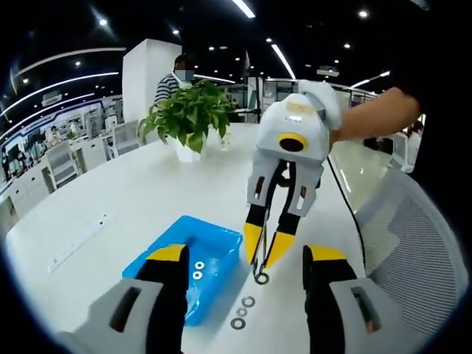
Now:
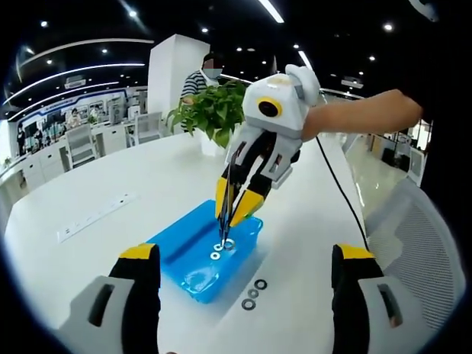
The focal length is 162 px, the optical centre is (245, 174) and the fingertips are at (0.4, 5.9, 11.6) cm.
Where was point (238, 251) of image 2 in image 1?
[220, 270]
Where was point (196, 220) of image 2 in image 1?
[175, 238]
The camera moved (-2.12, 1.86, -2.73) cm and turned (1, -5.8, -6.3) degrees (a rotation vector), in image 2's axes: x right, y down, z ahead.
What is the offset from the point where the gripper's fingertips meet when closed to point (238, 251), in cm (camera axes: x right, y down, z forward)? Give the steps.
Match in image 1: (220, 270)
Lens distortion: too large to triangulate
Depth ≈ 20.3 cm
Right of the camera ≈ -1.0 cm
Down from the camera ≈ 10.5 cm
From the fingertips = (right, down, depth) - fingertips = (-1.0, 10.5, 20.3) - (0.4, 5.9, 11.6) = (-1.4, 4.6, 8.7) cm
Would the fingertips close on that exact spot? no
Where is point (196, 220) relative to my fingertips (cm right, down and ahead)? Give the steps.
Match in image 1: (175, 238)
Lens distortion: too large to triangulate
Depth ≈ 28.5 cm
Right of the camera ≈ -9.2 cm
Down from the camera ≈ 8.7 cm
From the fingertips = (right, down, depth) - fingertips = (-9.2, 8.7, 28.5) - (0.4, 5.9, 11.6) = (-9.6, 2.8, 16.9) cm
Would the fingertips close on that exact spot? no
